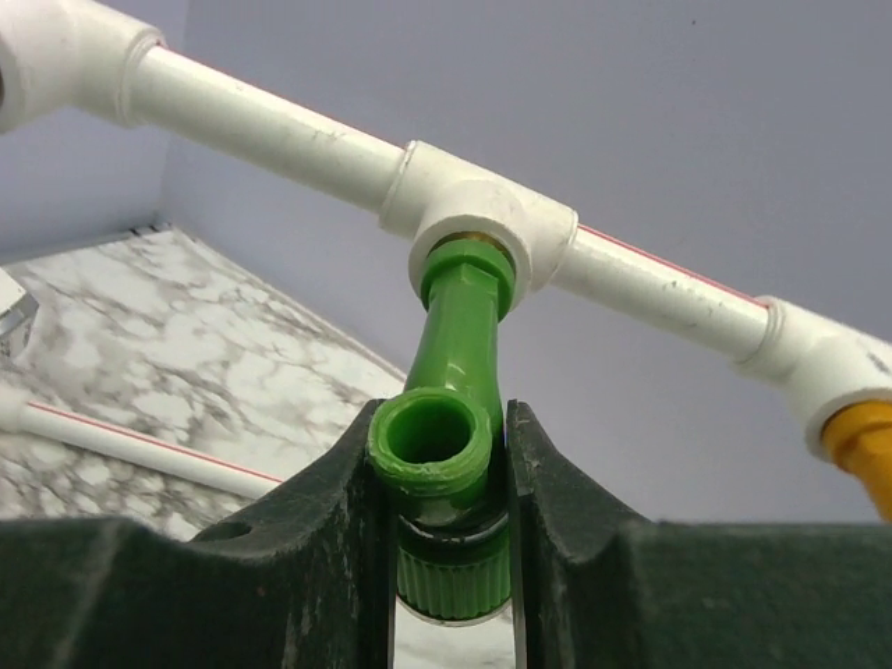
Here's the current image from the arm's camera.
- How far is the white pipe seen at <188, 98> beyond where the jaws currently end, along the gripper axis in inches? Roughly is fine. Digits only.
= 4
- Does aligning the hand with the white pipe seen at <188, 98> involve moving right? True or false?
= false
- How far does the white tee fitting seen at <828, 363> sit from the gripper fingertips in inches? Roughly is fine. Digits only.
= 6
